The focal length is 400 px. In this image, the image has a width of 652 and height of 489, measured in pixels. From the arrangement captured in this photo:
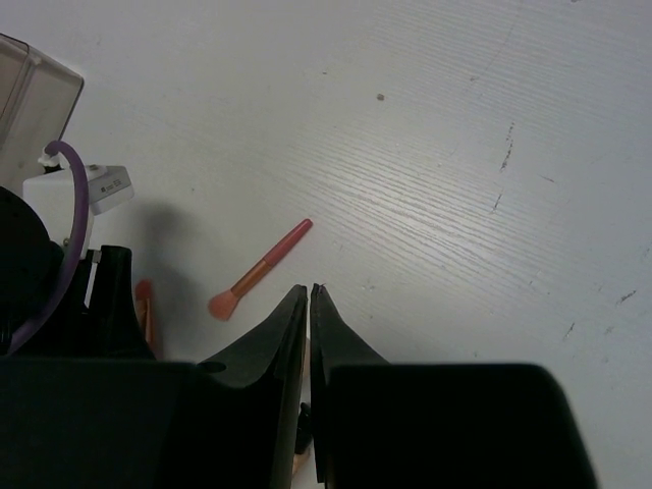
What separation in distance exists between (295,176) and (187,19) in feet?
0.67

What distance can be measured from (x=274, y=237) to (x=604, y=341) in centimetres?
25.8

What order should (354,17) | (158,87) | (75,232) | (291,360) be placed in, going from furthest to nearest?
(158,87), (354,17), (75,232), (291,360)

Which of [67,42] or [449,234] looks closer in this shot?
[449,234]

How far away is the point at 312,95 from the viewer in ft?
1.14

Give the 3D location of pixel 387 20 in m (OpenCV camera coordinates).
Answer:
(0.052, -0.194, 0.335)

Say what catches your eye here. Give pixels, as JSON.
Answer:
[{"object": "clear acrylic box", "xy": [36, 92]}]

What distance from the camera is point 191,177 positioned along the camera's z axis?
37.1 cm

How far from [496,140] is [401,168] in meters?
0.07

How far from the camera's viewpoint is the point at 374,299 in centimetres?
31.6

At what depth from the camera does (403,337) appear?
0.31 metres

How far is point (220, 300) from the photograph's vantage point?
1.141 feet

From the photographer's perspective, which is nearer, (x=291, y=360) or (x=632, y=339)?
(x=291, y=360)

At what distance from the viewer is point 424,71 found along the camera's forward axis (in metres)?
0.32

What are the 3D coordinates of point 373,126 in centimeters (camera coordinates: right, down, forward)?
(3.9, -10.2, 32.9)

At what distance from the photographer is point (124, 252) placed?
0.939 ft

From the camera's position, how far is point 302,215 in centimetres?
33.9
